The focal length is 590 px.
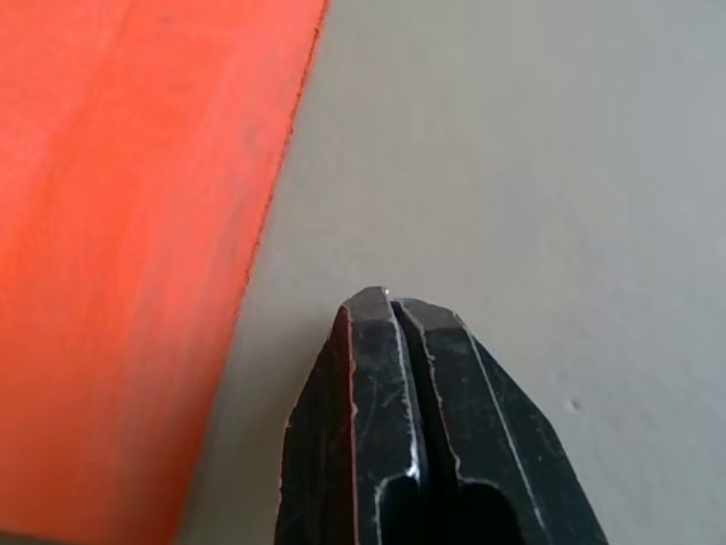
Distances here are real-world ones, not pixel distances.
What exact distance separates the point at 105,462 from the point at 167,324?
0.92 inches

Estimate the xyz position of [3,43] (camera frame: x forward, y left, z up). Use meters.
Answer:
(0.115, 0.073, 0.046)

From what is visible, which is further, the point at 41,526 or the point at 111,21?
the point at 111,21

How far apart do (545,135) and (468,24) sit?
0.106ft

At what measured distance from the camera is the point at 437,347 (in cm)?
7.4

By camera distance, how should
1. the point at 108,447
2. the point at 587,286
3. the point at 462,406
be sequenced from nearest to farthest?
the point at 462,406 → the point at 108,447 → the point at 587,286

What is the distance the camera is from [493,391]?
0.069m

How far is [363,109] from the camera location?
0.123 metres

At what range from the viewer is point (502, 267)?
4.44 inches

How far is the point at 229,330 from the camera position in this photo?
101mm

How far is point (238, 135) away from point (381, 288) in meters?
0.043

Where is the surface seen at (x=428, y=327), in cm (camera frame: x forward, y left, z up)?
(8.0, -0.9, -0.7)

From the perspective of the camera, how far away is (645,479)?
10.0cm

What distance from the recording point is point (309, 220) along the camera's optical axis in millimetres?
114

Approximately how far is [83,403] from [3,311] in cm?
2.2

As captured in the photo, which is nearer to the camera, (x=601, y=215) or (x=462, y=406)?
(x=462, y=406)

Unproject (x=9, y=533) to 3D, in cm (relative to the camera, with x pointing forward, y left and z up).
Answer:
(8.2, 4.9, -3.6)

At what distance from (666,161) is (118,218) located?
111 millimetres

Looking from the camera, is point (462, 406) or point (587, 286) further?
point (587, 286)

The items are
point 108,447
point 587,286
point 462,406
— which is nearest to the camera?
point 462,406

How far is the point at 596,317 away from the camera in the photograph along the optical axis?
0.110 meters

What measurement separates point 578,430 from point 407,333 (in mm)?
43

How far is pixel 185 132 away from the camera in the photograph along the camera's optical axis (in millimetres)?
118
